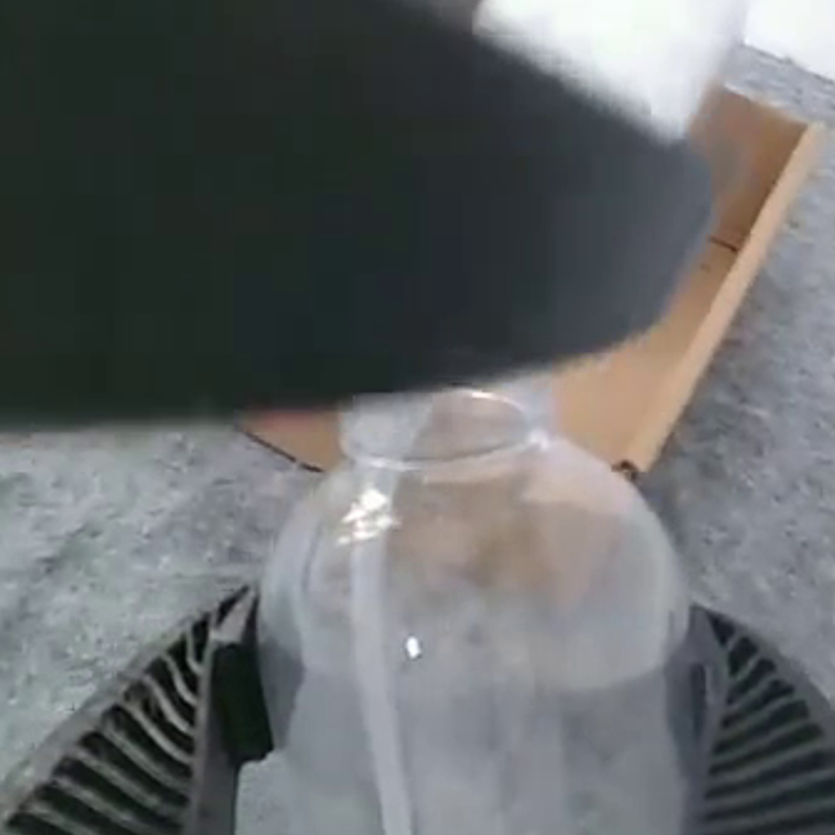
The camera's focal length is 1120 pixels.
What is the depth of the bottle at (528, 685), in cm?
11.5
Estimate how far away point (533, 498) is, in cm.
11.4
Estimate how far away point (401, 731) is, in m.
0.111
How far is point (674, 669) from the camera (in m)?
0.113
